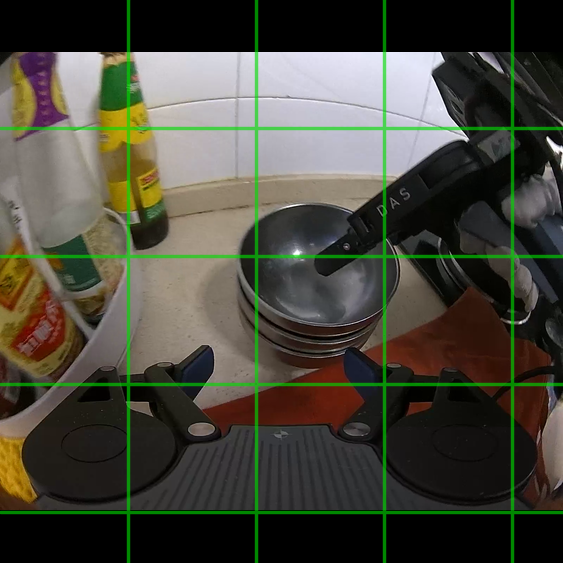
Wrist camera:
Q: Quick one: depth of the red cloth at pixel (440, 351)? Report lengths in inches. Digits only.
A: 8.8
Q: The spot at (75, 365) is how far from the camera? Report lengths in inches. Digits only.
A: 5.2
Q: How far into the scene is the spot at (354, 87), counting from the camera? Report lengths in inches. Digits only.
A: 11.3
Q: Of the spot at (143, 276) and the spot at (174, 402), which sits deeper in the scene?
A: spot at (143, 276)
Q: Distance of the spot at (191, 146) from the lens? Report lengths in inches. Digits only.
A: 11.7
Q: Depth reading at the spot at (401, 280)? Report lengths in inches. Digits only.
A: 11.7
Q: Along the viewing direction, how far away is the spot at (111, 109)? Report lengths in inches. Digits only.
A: 6.6
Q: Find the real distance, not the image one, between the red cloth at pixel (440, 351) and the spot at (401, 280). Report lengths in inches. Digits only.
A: 4.2
